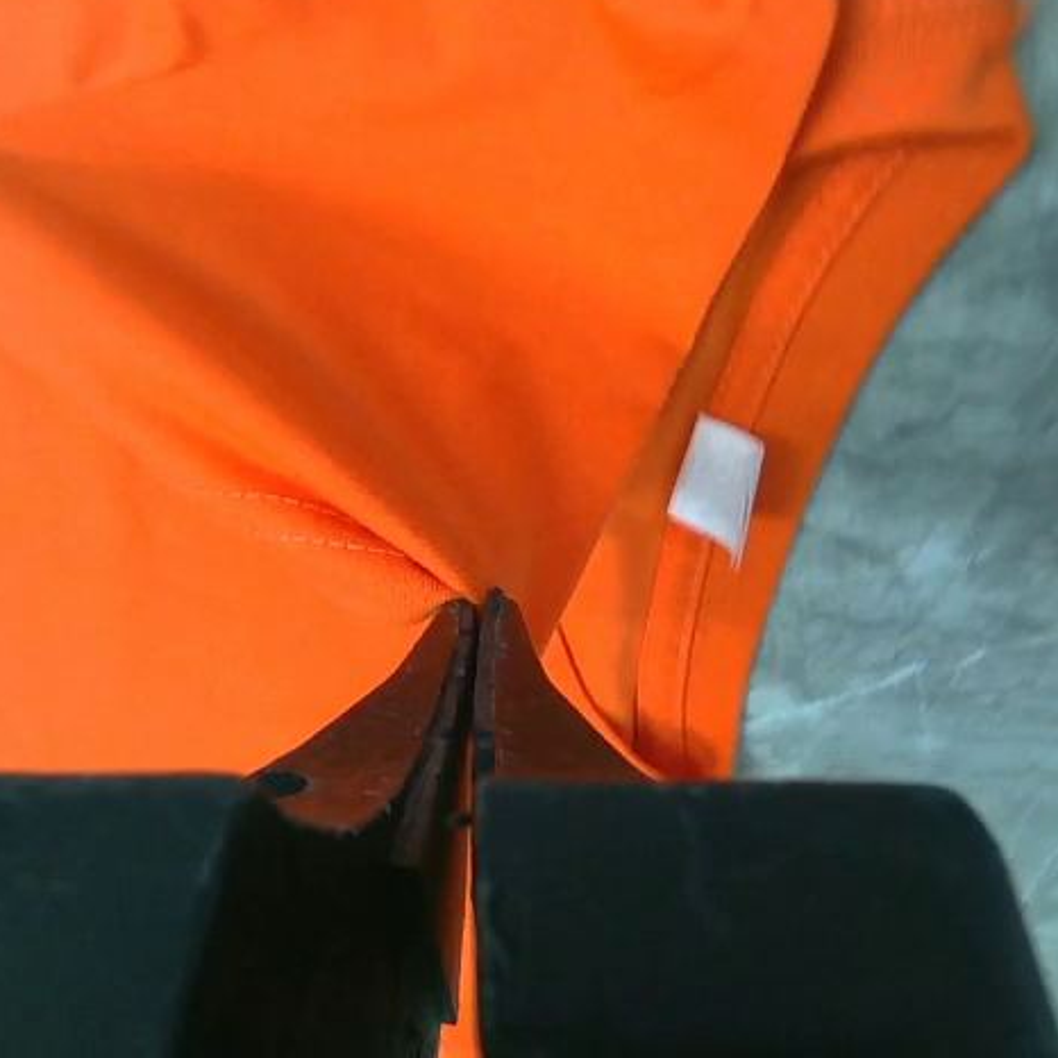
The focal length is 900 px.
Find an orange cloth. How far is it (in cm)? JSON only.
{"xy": [234, 318], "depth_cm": 19.7}
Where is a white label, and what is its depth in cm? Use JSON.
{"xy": [714, 496], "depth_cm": 21.5}
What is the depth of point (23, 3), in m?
0.21
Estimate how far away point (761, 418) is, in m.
0.21
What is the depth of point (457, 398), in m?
0.20
